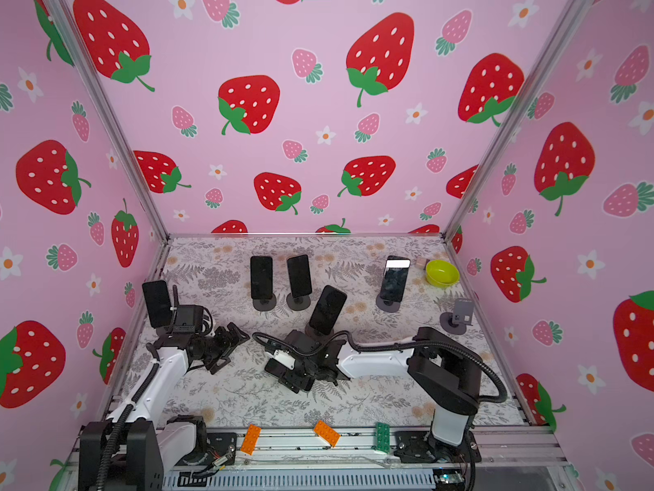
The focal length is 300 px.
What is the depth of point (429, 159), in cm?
101.9
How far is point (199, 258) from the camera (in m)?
1.16
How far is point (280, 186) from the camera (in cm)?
109.0
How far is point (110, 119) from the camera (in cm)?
87.0
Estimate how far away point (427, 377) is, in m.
0.47
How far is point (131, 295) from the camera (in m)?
1.03
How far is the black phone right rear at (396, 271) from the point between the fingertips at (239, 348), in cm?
54.4
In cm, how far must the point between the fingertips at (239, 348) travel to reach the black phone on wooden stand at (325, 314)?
31.8
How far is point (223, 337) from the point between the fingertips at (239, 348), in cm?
10.8
